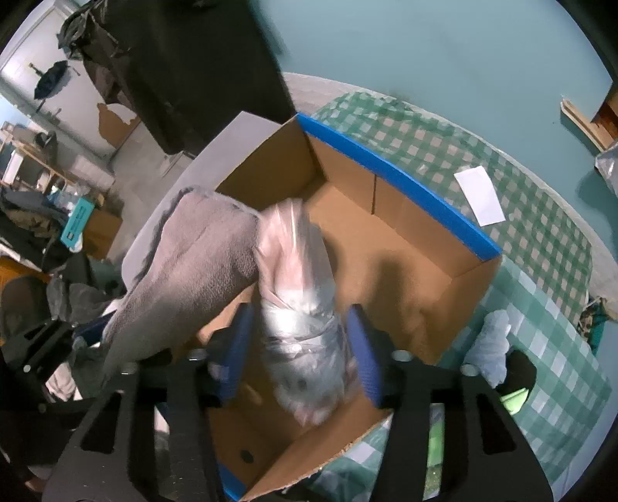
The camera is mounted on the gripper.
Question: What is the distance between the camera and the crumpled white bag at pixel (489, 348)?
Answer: Somewhere near 167 mm.

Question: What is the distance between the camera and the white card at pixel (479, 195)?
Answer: Somewhere near 538 mm.

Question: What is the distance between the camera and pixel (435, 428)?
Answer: Somewhere near 170 mm.

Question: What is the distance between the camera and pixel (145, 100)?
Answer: Somewhere near 555 mm.

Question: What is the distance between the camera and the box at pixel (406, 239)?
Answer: Somewhere near 253 mm.

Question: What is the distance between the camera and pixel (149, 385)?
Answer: Somewhere near 61 mm.

